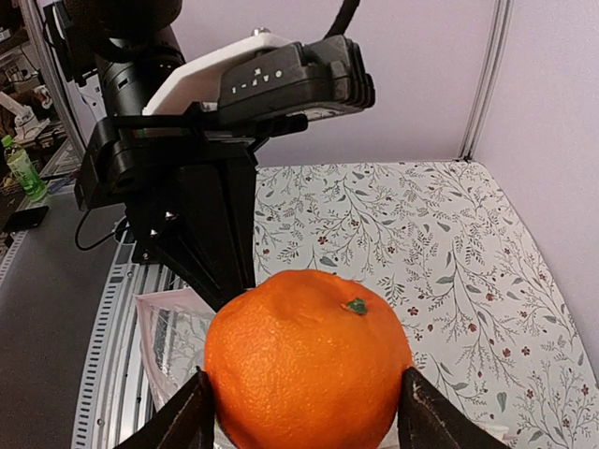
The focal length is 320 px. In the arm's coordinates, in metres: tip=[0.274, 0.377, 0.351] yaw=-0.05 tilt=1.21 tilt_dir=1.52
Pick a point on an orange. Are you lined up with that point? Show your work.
Orange: pixel (309, 354)
Going straight down, the gripper lands at: (305, 385)
Error right in the picture ≈ 0.001 m
Error up in the picture ≈ 0.002 m
Picture right, in the arm's axes = (cos(yaw), sin(yaw)) = (cos(-0.05), sin(-0.05)) = (0.999, -0.050)
Picture up, in the arm's axes = (-sin(yaw), cos(yaw)) = (0.050, 0.999)
Move = error right × picture right + error up × picture up = 0.001 × (0.999, -0.050) + 0.002 × (0.050, 0.999) = (0.001, 0.002) m
Goal = tip + move = (0.274, 0.377) + (0.001, 0.002) = (0.275, 0.379) m
Length of the move = √(0.001² + 0.002²) = 0.002 m
Lined up (within 0.02 m)? 0.002 < 0.02, so yes
